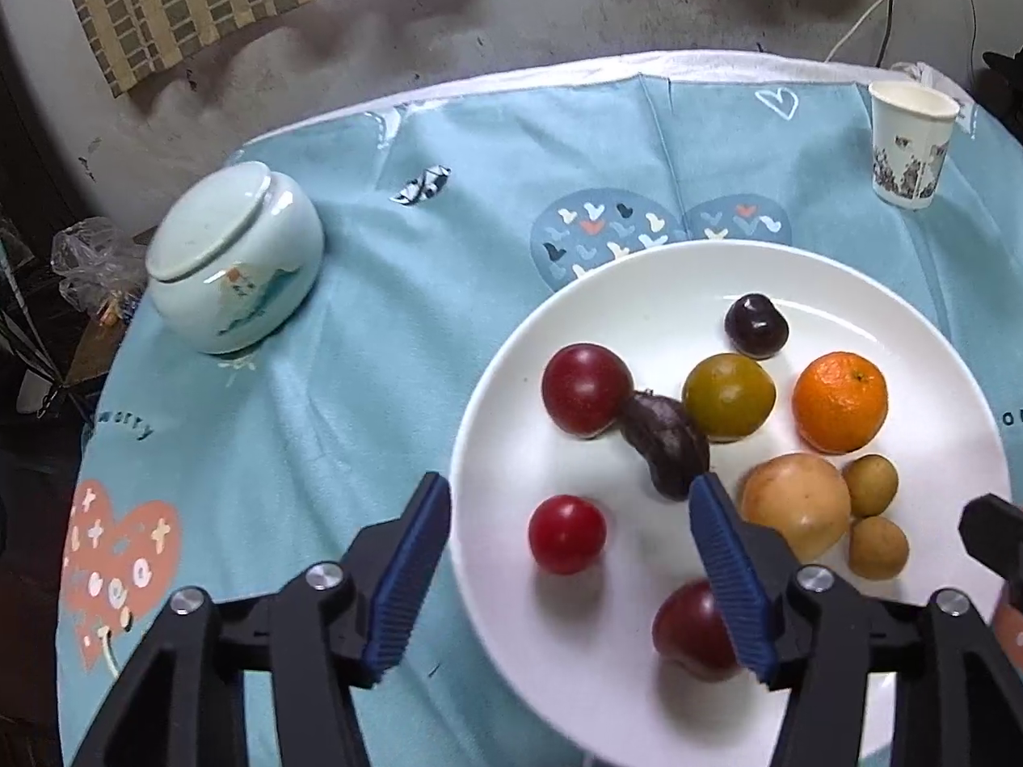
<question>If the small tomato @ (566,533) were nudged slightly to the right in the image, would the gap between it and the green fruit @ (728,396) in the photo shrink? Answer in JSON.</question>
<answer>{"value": "yes"}</answer>
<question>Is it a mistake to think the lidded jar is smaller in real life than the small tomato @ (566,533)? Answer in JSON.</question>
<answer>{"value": "yes"}</answer>
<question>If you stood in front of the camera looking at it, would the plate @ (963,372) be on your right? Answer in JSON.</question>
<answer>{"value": "no"}</answer>
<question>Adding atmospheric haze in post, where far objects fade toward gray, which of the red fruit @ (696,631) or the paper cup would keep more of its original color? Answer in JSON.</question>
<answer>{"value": "the red fruit"}</answer>
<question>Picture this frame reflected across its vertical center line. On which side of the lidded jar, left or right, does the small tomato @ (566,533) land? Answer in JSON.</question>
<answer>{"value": "left"}</answer>
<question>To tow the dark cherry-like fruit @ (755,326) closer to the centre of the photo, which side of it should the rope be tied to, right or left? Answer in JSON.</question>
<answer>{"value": "left"}</answer>
